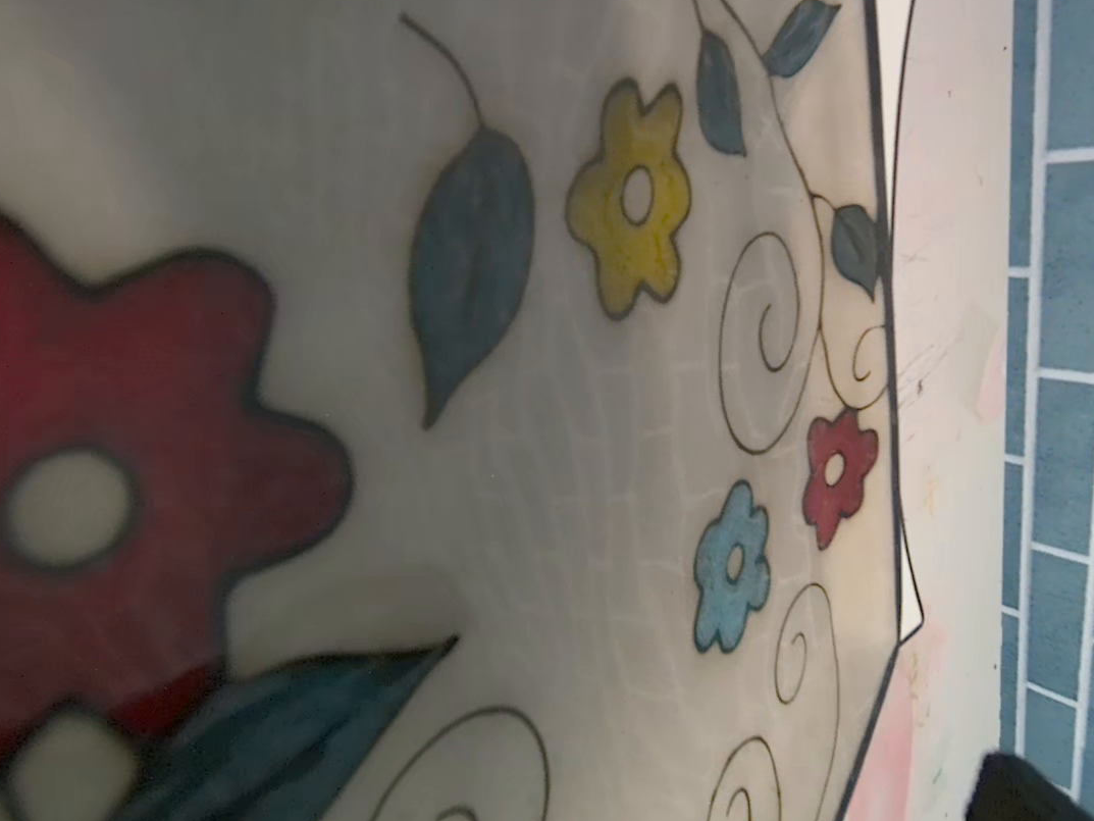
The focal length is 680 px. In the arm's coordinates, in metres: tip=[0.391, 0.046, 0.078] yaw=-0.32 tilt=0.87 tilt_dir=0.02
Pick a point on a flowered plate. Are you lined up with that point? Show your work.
Flowered plate: at (291, 444)
Where the gripper would land, going straight down: (523, 719)
Error right in the picture ≈ -0.029 m
Error up in the picture ≈ 0.046 m
Picture right, in the arm's axes = (cos(yaw), sin(yaw)) = (cos(-0.32), sin(-0.32)) = (0.949, -0.315)
Picture up, in the arm's axes = (-sin(yaw), cos(yaw)) = (0.315, 0.949)
Move = error right · picture right + error up · picture up = -0.029 · (0.949, -0.315) + 0.046 · (0.315, 0.949) = (-0.013, 0.053) m
Goal = tip + move = (0.391, 0.046) + (-0.013, 0.053) = (0.378, 0.099) m
Length of the move = √((-0.013)² + 0.053²) = 0.055 m
Lined up (within 0.02 m)? 0.055 ≥ 0.02, so no
